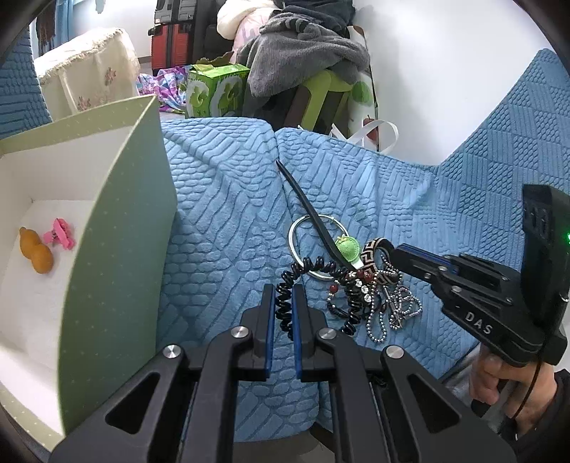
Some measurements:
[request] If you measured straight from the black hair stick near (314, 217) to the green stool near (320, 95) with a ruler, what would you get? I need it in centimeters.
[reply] That's roughly 47.6 cm.
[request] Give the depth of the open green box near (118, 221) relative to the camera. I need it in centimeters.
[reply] 7.3 cm from the camera.
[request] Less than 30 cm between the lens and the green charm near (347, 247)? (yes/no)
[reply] yes
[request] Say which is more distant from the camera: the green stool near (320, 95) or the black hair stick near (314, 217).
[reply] The green stool is the more distant one.
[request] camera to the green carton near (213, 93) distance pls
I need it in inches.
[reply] Approximately 20.5 in.
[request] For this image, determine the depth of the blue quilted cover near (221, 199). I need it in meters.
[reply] Estimated at 0.200 m.
